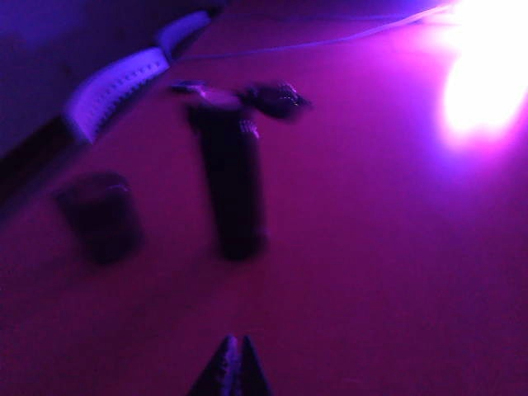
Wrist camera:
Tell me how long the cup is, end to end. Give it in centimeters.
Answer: The actual length of the cup is close to 11.5 cm.
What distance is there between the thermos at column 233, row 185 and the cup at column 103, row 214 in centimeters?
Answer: Measured in 3D, the distance from the thermos to the cup is 17.0 cm.
